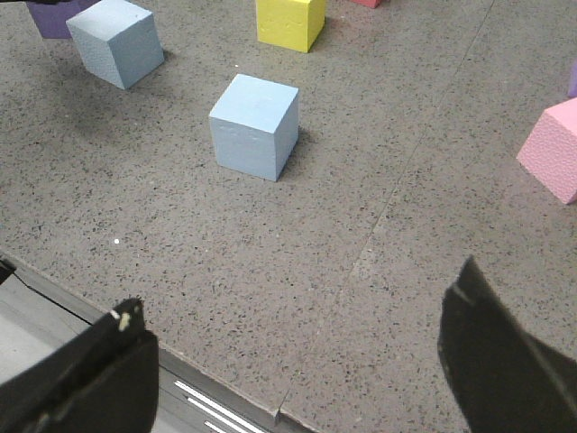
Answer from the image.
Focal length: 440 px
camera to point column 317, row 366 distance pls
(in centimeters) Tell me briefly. Measured from the camera, point column 317, row 366 is 30.1 centimeters away.
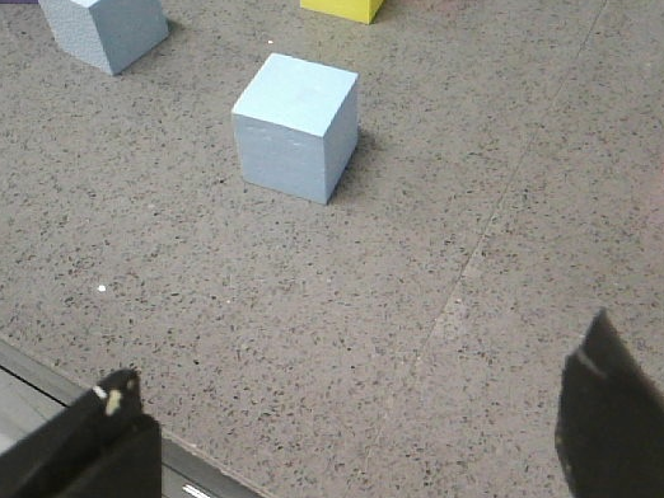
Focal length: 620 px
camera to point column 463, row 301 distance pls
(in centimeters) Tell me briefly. Measured from the camera, point column 463, row 301 is 35.6 centimeters away.
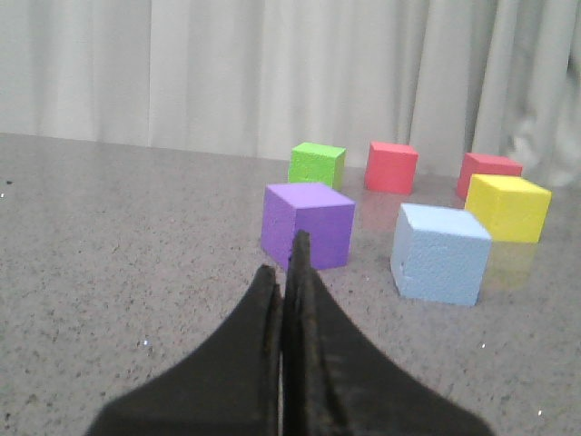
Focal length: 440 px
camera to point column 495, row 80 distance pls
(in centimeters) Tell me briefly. Measured from the camera, point column 495, row 80 is 72.6 centimeters away.
